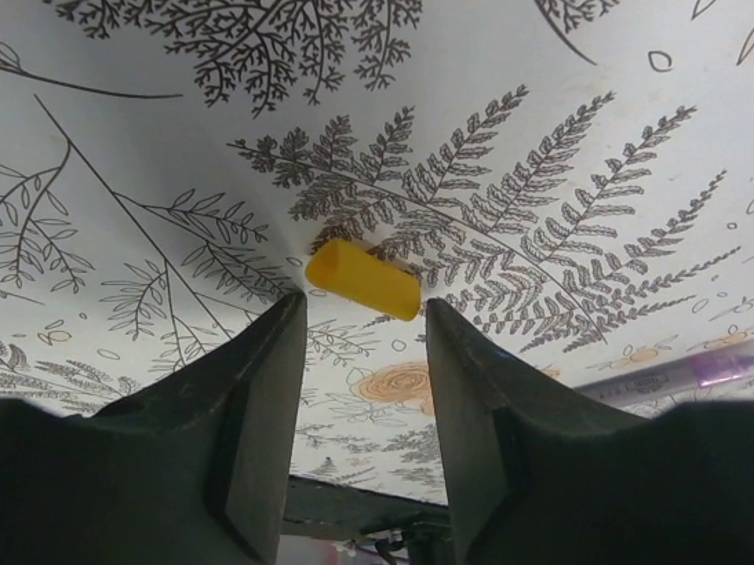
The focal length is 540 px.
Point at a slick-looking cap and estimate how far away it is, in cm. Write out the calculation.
Position in the image: (363, 277)
Edges: (357, 301), (376, 258)
Size in the image = √((376 - 357)² + (301 - 258)²) = 47 px
Physical size ≈ 1.1 cm
Depth = focal length × physical size / size in the image = 540 × 1.1 / 47 = 12.6 cm
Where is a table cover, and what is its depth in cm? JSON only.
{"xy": [586, 86], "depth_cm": 9.9}
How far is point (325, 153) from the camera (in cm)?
10.5
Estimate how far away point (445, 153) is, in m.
0.109
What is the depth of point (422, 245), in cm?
13.5
